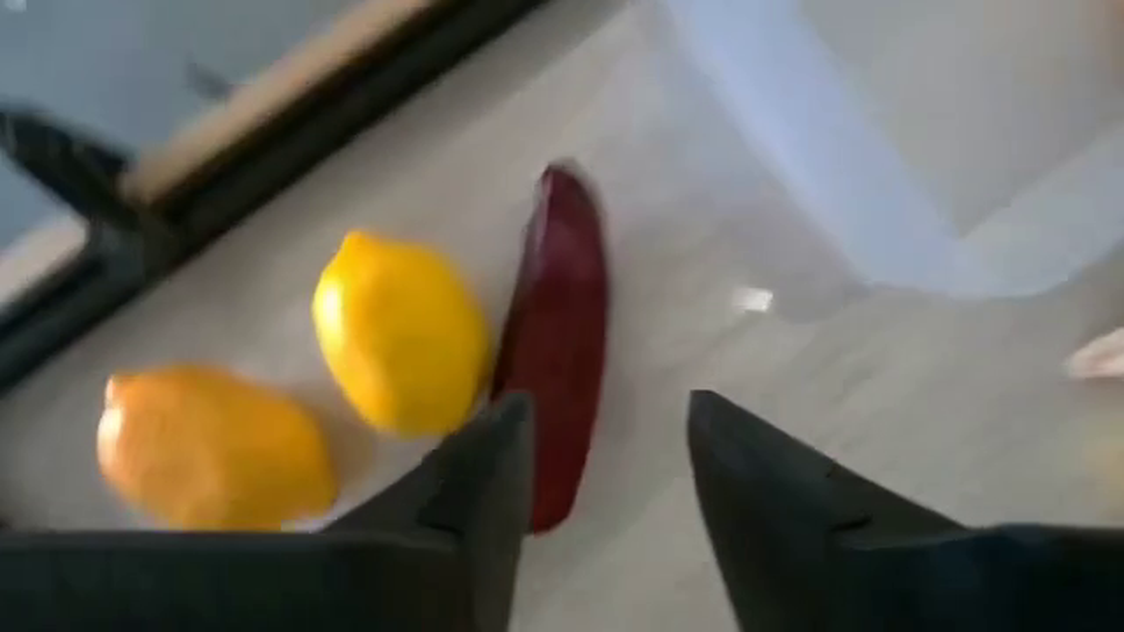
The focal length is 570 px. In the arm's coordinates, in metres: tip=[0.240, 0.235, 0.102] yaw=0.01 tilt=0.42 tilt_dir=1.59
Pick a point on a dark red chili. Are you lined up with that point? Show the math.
Dark red chili: pixel (561, 351)
Going straight down, the gripper lands at: (599, 396)
Offset right in the image ~ -0.013 m
Offset up in the image ~ 0.014 m
Image right, in the arm's axes = (cos(yaw), sin(yaw)) = (cos(0.01), sin(0.01)) = (1.000, 0.010)
Image up, in the arm's axes = (-sin(yaw), cos(yaw)) = (-0.010, 1.000)
Move = offset right * image right + offset up * image up = -0.013 * (1.000, 0.010) + 0.014 * (-0.010, 1.000) = (-0.013, 0.014) m
Goal = tip + move = (0.240, 0.235) + (-0.013, 0.014) = (0.227, 0.249) m
Distance to move = sqrt((-0.013)**2 + 0.014**2) = 0.019 m
Lined up (within 0.02 m)? 0.019 < 0.02, so yes
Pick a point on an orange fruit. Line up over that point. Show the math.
Orange fruit: pixel (213, 446)
Going straight down, the gripper lands at: (599, 396)
Offset right in the image ~ -0.115 m
Offset up in the image ~ -0.014 m
Image right, in the arm's axes = (cos(yaw), sin(yaw)) = (cos(0.01), sin(0.01)) = (1.000, 0.010)
Image up, in the arm's axes = (-sin(yaw), cos(yaw)) = (-0.010, 1.000)
Move = offset right * image right + offset up * image up = -0.115 * (1.000, 0.010) + (-0.014) * (-0.010, 1.000) = (-0.115, -0.015) m
Goal = tip + move = (0.240, 0.235) + (-0.115, -0.015) = (0.125, 0.220) m
Distance to move = sqrt((-0.115)**2 + (-0.015)**2) = 0.116 m
Lined up before the move (within 0.02 m)? 0.116 >= 0.02, so no
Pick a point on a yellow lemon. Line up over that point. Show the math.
Yellow lemon: pixel (403, 330)
Going straight down, the gripper lands at: (599, 396)
Offset right in the image ~ -0.059 m
Offset up in the image ~ 0.021 m
Image right, in the arm's axes = (cos(yaw), sin(yaw)) = (cos(0.01), sin(0.01)) = (1.000, 0.010)
Image up, in the arm's axes = (-sin(yaw), cos(yaw)) = (-0.010, 1.000)
Move = offset right * image right + offset up * image up = -0.059 * (1.000, 0.010) + 0.021 * (-0.010, 1.000) = (-0.059, 0.020) m
Goal = tip + move = (0.240, 0.235) + (-0.059, 0.020) = (0.181, 0.255) m
Distance to move = sqrt((-0.059)**2 + 0.020**2) = 0.062 m
Lined up before the move (within 0.02 m)? 0.062 >= 0.02, so no
